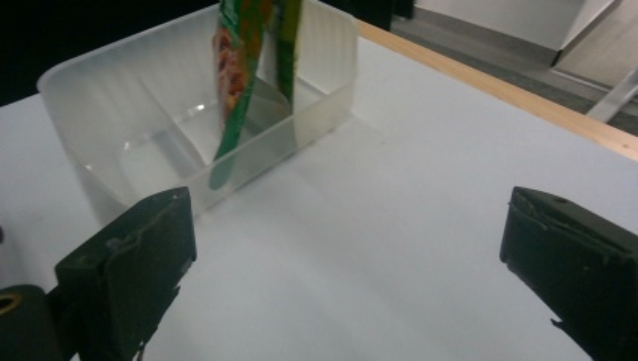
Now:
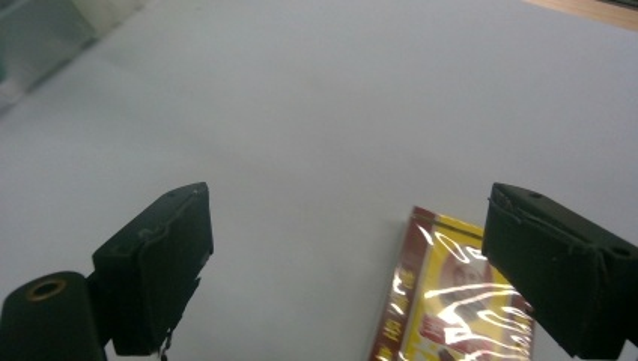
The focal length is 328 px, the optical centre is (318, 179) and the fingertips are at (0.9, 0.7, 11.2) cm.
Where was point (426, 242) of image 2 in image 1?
out of view
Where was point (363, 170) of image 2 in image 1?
out of view
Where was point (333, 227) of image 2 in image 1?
out of view
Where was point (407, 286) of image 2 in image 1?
out of view
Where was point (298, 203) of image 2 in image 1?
out of view
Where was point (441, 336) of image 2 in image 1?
out of view
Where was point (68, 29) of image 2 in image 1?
[282, 146]
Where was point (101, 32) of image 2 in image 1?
[300, 148]
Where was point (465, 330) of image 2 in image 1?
out of view
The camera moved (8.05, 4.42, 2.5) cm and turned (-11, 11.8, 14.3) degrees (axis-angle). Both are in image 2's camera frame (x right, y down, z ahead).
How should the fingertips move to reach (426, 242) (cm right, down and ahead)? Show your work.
In image 1: out of view, so can't triangulate
Estimated depth ≈ 14.8 cm
Right of the camera = (x - centre x) * depth / focal length = (426 - 318) * 14.8 / 328 = 4.9 cm
Down from the camera = (y - centre y) * depth / focal length = (242 - 179) * 14.8 / 328 = 2.8 cm
Offset = (right, down, depth) - fingertips = (4.9, 2.8, 14.8) - (0.9, 0.7, 11.2) = (4.0, 2.1, 3.6) cm
Is that point where the fingertips would close? no
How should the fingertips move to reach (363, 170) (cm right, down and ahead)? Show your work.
In image 1: out of view, so can't triangulate
Estimated depth ≈ 19.7 cm
Right of the camera = (x - centre x) * depth / focal length = (363 - 318) * 19.7 / 328 = 2.7 cm
Down from the camera = (y - centre y) * depth / focal length = (170 - 179) * 19.7 / 328 = -0.5 cm
Offset = (right, down, depth) - fingertips = (2.7, -0.5, 19.7) - (0.9, 0.7, 11.2) = (1.8, -1.2, 8.5) cm
Is that point where the fingertips would close? no
